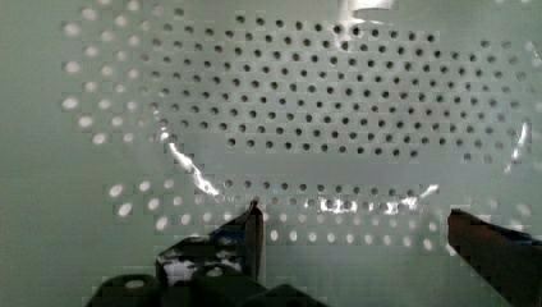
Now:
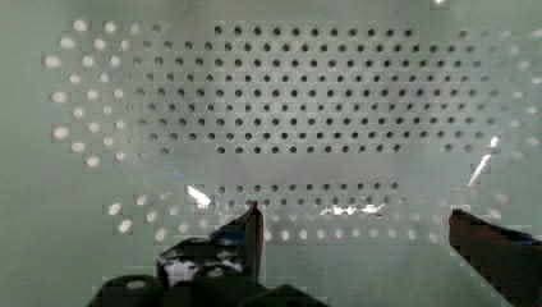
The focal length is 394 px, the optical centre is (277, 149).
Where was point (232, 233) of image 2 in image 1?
on the gripper
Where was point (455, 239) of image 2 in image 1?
on the gripper
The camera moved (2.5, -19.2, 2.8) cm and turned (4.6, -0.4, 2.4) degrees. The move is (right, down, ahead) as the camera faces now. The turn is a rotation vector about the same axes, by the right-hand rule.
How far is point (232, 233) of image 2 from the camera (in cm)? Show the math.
Same point in image 1: it moves with the camera, so can't triangulate
Depth: about 13.1 cm
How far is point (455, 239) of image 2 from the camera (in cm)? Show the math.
Same point in image 1: it moves with the camera, so can't triangulate
Depth: about 16.1 cm
